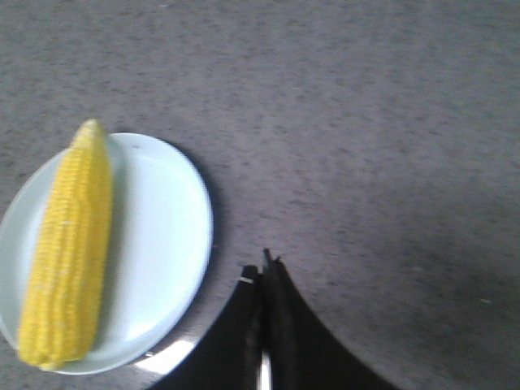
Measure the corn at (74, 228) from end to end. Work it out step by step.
Real size ~ 18.4 cm
Edge pixels: (50, 368), (94, 120)
Size in the image = sqrt((94 - 50)**2 + (368 - 120)**2) = 252 px
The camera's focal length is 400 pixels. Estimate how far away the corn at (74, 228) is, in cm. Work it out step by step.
Distance from the camera = focal length * real size / size in the image = 400 * 18.4 / 252 = 29.2 cm
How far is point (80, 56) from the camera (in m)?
0.40
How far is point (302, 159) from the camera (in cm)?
31.5
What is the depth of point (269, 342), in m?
0.09
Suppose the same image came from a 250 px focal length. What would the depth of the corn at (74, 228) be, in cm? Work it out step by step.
Distance from the camera = focal length * real size / size in the image = 250 * 18.4 / 252 = 18.3 cm
